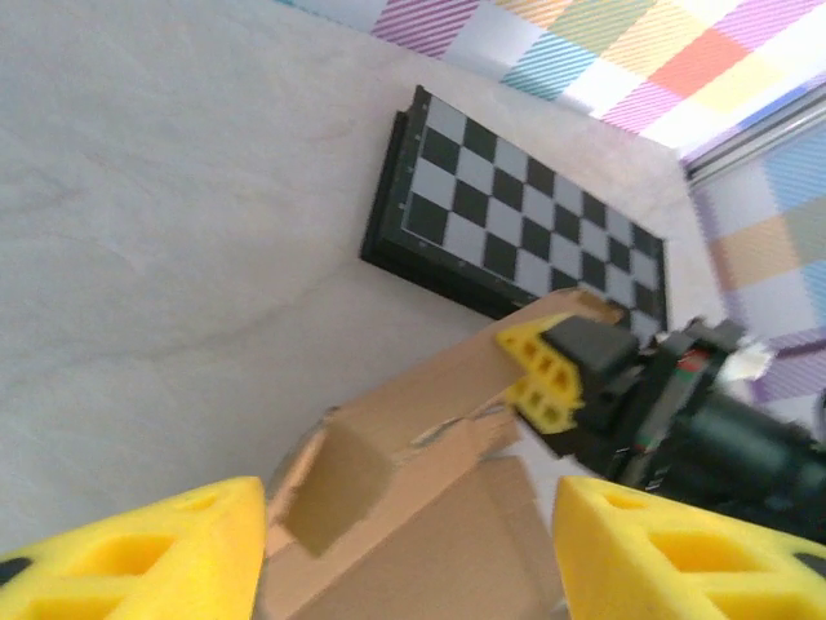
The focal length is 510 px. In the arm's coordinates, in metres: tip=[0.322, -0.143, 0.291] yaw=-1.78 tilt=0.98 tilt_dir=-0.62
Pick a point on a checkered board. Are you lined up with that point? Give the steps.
Checkered board: at (474, 220)
Where the gripper would land if lowered straight down: (180, 525)
Offset right in the image ≈ 0.202 m
Offset up in the image ≈ 0.254 m
Image right, in the arm's axes = (cos(yaw), sin(yaw)) = (cos(-1.78), sin(-1.78)) = (-0.208, -0.978)
Image up, in the arm's axes = (-sin(yaw), cos(yaw)) = (0.978, -0.208)
Move = offset right × image right + offset up × image up = 0.202 × (-0.208, -0.978) + 0.254 × (0.978, -0.208) = (0.206, -0.250) m
Goal = tip + move = (0.322, -0.143) + (0.206, -0.250) = (0.528, -0.393) m
Length of the move = √(0.206² + (-0.250)²) = 0.324 m
Lined up (within 0.02 m)? 0.324 ≥ 0.02, so no
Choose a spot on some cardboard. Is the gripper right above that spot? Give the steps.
Cardboard: at (400, 516)
Where the gripper would land if lowered straight down: (180, 525)
Offset right in the image ≈ 0.149 m
Offset up in the image ≈ 0.007 m
Image right, in the arm's axes = (cos(yaw), sin(yaw)) = (cos(-1.78), sin(-1.78)) = (-0.208, -0.978)
Image up, in the arm's axes = (-sin(yaw), cos(yaw)) = (0.978, -0.208)
Move = offset right × image right + offset up × image up = 0.149 × (-0.208, -0.978) + 0.007 × (0.978, -0.208) = (-0.024, -0.147) m
Goal = tip + move = (0.322, -0.143) + (-0.024, -0.147) = (0.298, -0.290) m
Length of the move = √((-0.024)² + (-0.147)²) = 0.149 m
Lined up (within 0.02 m)? 0.149 ≥ 0.02, so no
